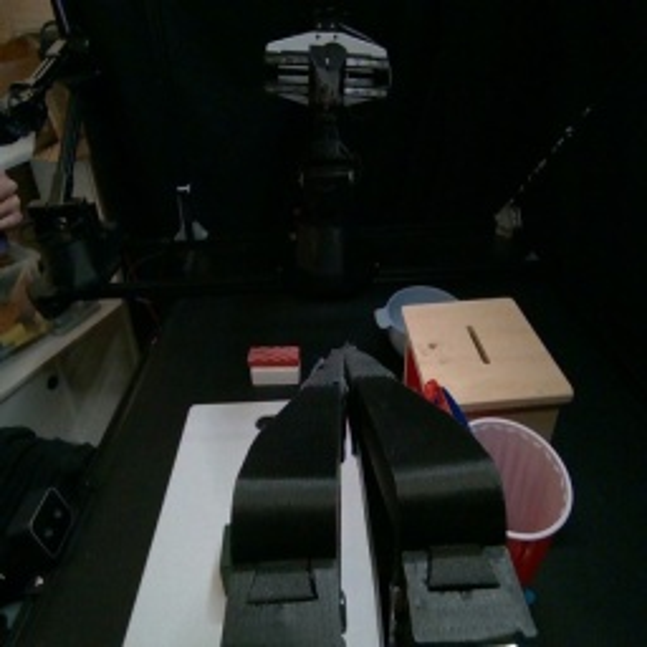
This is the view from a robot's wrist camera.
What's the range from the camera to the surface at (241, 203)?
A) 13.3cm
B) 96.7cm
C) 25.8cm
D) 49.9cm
B) 96.7cm

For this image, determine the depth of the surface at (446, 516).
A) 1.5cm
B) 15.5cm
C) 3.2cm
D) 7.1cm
D) 7.1cm

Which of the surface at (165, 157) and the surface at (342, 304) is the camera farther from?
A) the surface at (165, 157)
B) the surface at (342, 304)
A) the surface at (165, 157)

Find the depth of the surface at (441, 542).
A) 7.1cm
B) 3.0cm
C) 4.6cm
A) 7.1cm

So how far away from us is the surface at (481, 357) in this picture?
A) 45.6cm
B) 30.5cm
A) 45.6cm

